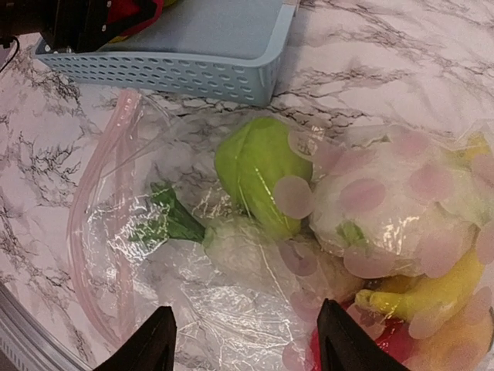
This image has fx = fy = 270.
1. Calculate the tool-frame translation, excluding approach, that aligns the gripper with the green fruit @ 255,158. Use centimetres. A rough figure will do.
The gripper should go 1 centimetre right and 3 centimetres up.
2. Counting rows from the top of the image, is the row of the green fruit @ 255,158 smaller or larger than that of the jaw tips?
The row number is smaller for the green fruit @ 255,158.
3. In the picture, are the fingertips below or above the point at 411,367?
The fingertips appear above the point at 411,367 in the picture.
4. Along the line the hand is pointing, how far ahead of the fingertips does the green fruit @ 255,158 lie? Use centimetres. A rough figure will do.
9 centimetres more.
